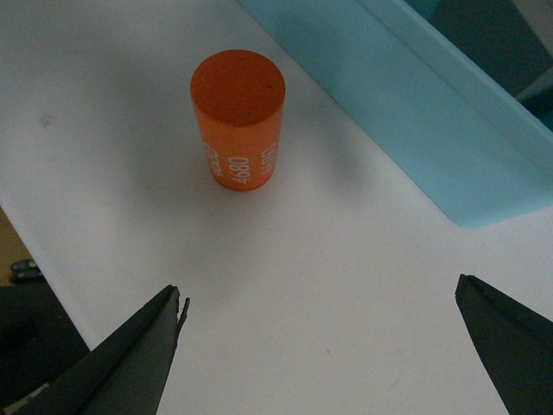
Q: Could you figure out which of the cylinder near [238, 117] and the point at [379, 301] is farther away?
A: The farther one is the point at [379, 301].
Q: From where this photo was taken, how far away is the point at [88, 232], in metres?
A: The depth is 0.213 m.
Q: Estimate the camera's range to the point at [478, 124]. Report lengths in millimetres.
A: About 165 mm.
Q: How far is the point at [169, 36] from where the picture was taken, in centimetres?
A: Estimated at 26.7 cm.
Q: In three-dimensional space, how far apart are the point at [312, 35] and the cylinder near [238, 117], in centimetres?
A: They're about 10.5 cm apart.
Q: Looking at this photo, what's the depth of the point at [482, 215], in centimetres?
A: It's 21.0 cm away.
